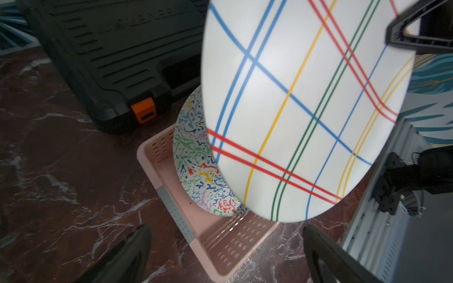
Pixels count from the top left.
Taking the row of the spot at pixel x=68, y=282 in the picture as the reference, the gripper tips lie above it.
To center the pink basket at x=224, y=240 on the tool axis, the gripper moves 0.3 cm left and 19.3 cm down.
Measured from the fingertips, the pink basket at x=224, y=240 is 22.7 cm away.
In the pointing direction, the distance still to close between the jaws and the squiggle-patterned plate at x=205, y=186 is 15.6 cm.
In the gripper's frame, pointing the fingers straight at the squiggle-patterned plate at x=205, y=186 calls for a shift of 3.7 cm left and 10.7 cm down.
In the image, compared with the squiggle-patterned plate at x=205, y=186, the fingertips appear lower.
